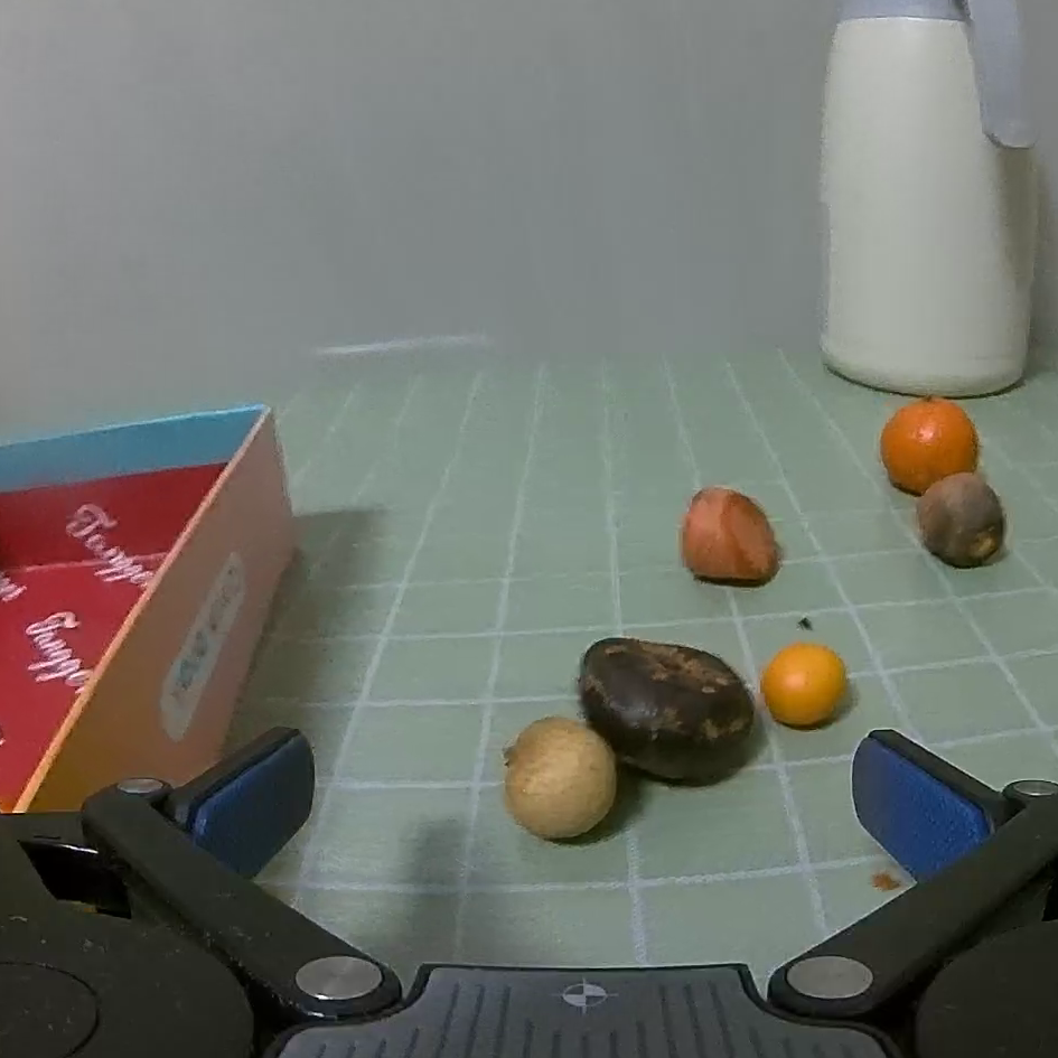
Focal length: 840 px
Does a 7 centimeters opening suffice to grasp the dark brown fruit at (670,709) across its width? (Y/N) Y
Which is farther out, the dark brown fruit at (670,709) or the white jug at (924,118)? That's the white jug.
